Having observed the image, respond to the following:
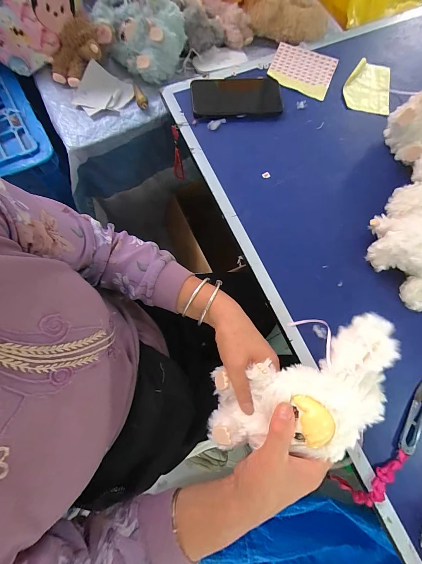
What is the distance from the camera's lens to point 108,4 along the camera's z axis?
0.528 m

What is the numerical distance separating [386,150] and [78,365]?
0.599 metres

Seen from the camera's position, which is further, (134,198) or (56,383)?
(134,198)

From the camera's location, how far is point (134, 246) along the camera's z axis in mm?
389

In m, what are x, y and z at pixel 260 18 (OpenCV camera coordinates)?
(0.098, -0.522, 0.531)

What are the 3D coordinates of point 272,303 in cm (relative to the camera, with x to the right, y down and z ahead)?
(9.4, 3.3, 40.8)

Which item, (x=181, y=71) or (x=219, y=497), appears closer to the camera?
(x=219, y=497)

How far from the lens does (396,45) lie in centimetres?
54.7

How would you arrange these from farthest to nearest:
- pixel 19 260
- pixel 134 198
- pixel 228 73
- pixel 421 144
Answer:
pixel 134 198
pixel 228 73
pixel 421 144
pixel 19 260

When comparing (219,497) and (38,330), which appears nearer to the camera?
(38,330)

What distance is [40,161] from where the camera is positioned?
1.576 ft

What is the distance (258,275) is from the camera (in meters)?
0.419

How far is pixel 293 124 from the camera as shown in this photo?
493mm

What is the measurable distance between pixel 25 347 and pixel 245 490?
246 mm

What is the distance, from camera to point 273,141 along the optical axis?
1.568 feet

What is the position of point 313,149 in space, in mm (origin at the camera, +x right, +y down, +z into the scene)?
(184, -239, 483)

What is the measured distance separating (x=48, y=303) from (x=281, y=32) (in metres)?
0.649

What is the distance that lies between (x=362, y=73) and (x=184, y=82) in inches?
13.77

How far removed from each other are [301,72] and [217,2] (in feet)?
0.693

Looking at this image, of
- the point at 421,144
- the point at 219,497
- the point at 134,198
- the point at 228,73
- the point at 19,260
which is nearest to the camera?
the point at 19,260

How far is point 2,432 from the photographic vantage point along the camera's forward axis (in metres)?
0.197

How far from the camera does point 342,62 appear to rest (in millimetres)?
533

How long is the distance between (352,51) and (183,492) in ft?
2.681
